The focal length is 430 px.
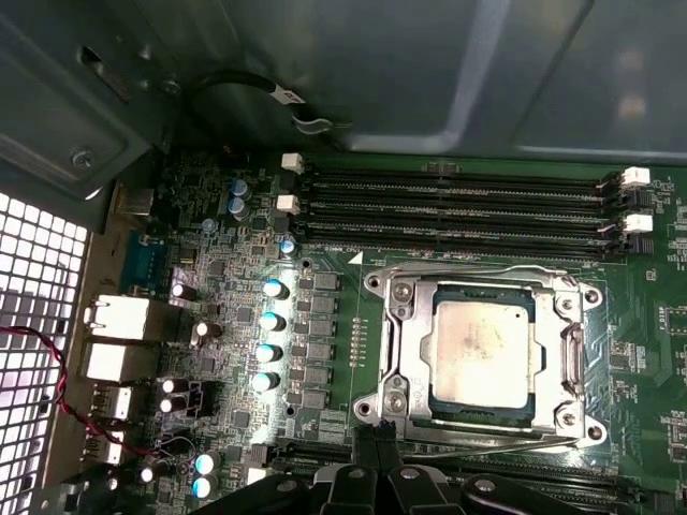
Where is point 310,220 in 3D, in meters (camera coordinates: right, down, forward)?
(-0.015, -0.020, 0.200)

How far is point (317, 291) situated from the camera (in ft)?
0.634

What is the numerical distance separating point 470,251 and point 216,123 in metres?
0.127

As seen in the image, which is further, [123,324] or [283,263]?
[283,263]

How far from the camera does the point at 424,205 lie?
197 mm

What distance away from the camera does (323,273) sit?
0.191 metres

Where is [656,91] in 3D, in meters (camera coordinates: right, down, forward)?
(0.110, -0.060, 0.147)

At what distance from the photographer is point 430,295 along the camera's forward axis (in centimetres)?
18.3

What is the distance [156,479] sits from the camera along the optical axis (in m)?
0.179

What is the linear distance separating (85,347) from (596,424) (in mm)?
210

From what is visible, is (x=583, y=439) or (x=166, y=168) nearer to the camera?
(x=583, y=439)

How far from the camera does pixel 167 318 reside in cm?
19.0

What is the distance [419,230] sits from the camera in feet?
0.645

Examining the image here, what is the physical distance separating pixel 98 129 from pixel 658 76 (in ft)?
0.616

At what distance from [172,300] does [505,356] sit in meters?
0.152

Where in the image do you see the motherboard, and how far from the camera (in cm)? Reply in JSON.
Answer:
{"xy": [322, 299], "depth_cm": 18.8}

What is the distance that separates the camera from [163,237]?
8.18 inches

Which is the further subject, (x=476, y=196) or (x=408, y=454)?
(x=476, y=196)
